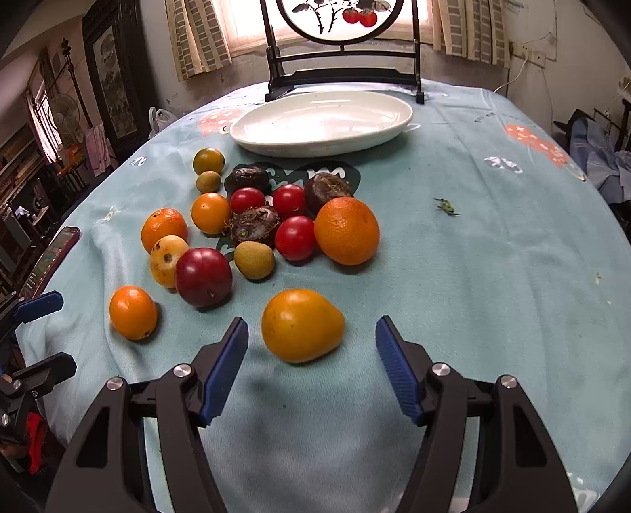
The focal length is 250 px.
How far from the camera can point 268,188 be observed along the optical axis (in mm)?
244

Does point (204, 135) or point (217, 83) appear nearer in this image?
point (204, 135)

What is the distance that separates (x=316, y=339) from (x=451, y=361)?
0.075 m

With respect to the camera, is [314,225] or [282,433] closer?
[282,433]

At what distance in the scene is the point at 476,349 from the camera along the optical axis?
111 millimetres

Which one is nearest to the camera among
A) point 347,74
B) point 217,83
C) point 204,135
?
point 204,135

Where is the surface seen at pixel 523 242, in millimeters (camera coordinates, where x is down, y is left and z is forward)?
(-11, -171, 151)

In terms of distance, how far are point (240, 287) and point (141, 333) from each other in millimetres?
81

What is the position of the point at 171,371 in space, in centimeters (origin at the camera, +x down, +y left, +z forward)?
(4.0, 5.0, 7.0)

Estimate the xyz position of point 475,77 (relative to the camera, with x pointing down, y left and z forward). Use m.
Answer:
(-0.818, -0.732, 0.730)

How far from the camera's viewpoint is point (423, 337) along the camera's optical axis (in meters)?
0.123

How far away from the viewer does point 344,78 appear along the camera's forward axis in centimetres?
47.2

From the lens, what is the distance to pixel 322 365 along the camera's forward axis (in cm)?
12.2

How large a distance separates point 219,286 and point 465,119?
0.434m

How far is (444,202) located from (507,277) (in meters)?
0.087

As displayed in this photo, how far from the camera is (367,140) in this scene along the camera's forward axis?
23.1 cm

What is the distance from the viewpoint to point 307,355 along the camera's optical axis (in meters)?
0.113

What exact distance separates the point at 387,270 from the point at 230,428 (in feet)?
0.442

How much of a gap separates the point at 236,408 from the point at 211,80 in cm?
158.1

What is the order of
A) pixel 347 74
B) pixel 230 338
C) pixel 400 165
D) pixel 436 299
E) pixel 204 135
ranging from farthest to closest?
pixel 347 74
pixel 204 135
pixel 400 165
pixel 436 299
pixel 230 338

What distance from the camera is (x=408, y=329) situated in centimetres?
12.9

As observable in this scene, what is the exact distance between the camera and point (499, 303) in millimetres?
125

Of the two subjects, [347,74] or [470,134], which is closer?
[470,134]
